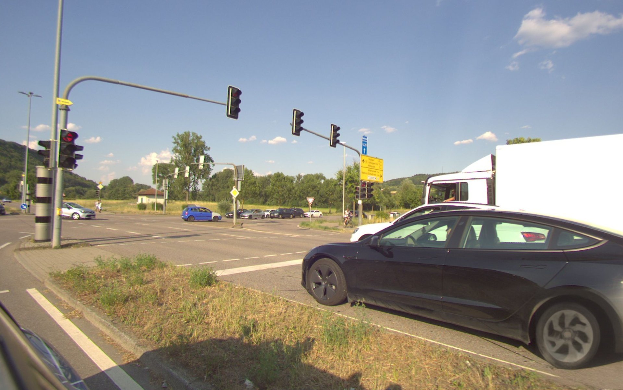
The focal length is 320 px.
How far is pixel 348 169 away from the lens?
160 ft

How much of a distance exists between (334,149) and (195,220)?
1807 cm

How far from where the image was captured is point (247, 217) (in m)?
43.4

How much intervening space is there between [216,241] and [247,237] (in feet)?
9.50

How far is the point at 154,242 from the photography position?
12599mm

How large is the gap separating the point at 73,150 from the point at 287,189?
59118 millimetres

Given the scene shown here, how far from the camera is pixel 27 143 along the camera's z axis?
110 feet

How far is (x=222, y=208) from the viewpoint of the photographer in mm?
57781

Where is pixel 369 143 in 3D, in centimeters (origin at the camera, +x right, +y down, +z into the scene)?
(420, -330, 2174)

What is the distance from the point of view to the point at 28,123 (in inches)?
1311

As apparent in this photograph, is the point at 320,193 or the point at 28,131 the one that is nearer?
the point at 28,131

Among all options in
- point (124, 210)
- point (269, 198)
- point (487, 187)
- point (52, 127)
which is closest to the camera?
point (487, 187)

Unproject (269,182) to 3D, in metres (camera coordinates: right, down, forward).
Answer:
(-8.10, -2.52, 71.27)

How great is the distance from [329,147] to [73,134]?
12643 mm

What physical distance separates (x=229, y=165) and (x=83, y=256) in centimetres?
2281

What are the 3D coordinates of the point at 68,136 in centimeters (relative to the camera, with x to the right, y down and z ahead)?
(-708, -164, 961)

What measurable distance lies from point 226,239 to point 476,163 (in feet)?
35.9

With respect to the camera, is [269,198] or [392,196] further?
[269,198]

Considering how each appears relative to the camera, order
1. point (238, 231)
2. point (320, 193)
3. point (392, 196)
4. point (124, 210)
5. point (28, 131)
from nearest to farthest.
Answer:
point (238, 231) → point (28, 131) → point (124, 210) → point (392, 196) → point (320, 193)

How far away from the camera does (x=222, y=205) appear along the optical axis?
5800 cm

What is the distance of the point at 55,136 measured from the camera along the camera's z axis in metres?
11.2

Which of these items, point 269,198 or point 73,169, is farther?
point 269,198

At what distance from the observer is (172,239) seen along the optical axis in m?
14.2
